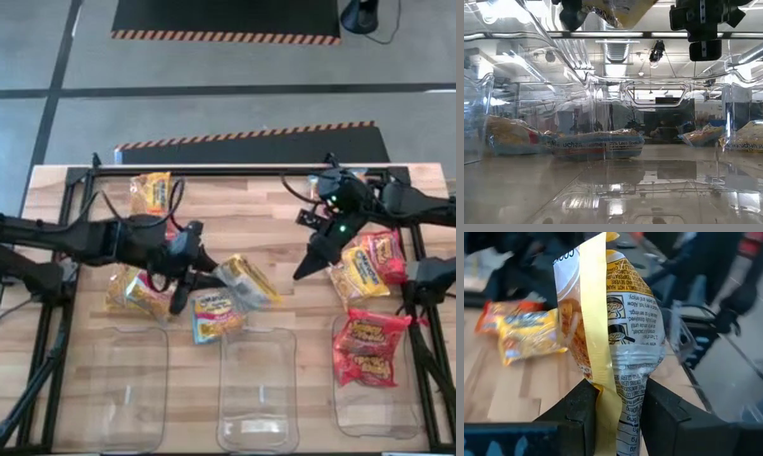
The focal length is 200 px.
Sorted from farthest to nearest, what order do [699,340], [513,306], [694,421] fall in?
[699,340] > [513,306] > [694,421]

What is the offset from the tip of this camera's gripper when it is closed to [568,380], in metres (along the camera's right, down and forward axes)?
(-0.100, 0.061, 0.325)

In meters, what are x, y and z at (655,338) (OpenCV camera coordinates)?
(0.017, -0.002, 0.085)

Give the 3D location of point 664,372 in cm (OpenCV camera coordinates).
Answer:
(13.2, 7.6, 53.5)

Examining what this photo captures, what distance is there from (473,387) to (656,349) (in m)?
0.406

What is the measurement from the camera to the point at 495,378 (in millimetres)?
390

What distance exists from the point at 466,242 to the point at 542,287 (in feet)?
0.266

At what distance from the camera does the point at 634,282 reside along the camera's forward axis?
0.258 ft

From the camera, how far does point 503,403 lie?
356mm

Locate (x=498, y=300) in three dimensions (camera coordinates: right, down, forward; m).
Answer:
(-0.150, -0.057, 0.254)

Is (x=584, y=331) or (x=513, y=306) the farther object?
(x=513, y=306)

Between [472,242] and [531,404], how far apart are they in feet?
0.922

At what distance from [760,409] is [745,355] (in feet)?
5.548

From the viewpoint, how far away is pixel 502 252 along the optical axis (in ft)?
0.728

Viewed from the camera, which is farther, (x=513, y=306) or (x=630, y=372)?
(x=513, y=306)

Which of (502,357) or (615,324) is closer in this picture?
(615,324)

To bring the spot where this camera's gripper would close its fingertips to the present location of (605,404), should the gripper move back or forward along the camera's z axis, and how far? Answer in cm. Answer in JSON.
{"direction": "back", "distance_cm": 3.3}

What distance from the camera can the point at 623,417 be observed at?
7.7 centimetres

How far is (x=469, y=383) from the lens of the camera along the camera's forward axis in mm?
367

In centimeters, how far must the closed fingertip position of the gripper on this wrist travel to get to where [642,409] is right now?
2.5

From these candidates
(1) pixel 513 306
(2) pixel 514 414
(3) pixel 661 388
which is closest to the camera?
(3) pixel 661 388

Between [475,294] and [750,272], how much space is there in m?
0.893

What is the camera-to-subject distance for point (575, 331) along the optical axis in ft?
0.262

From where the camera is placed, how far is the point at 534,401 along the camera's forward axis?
0.377 metres

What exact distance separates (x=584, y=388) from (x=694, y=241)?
0.589 metres

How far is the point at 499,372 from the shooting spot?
15.82 inches

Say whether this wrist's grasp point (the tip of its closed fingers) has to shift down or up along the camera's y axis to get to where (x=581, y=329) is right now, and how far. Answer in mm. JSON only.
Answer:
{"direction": "up", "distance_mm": 26}
